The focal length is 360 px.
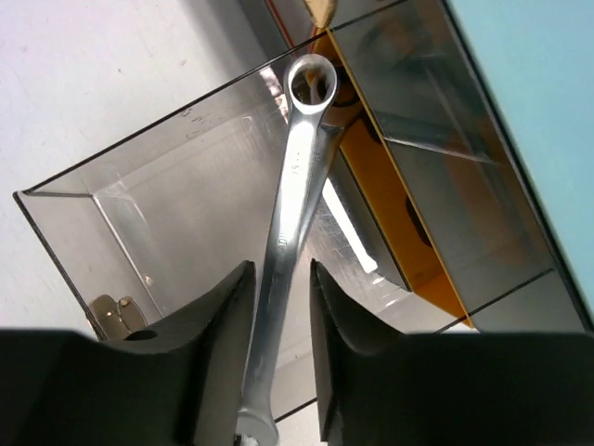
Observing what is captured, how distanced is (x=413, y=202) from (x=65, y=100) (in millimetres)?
291

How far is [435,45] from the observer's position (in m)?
0.097

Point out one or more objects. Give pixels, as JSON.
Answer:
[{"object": "wrench", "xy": [292, 200]}]

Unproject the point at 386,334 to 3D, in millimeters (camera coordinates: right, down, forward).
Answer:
(19, 22, 77)

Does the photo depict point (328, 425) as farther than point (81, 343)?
Yes

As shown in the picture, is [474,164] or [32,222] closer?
[474,164]

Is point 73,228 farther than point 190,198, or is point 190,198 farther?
point 190,198

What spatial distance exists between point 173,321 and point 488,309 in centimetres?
12.5

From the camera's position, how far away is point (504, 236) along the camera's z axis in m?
0.112

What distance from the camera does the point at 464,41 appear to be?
0.087 metres

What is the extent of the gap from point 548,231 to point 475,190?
0.086 feet

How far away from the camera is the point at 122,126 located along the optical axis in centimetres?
30.1

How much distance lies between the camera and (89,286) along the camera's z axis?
18.2cm

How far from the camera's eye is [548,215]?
91 mm

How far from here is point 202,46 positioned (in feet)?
0.994

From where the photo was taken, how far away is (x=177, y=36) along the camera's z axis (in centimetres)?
30.1

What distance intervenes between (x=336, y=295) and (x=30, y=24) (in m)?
0.344

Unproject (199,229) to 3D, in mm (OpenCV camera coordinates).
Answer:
(-84, 1, 311)
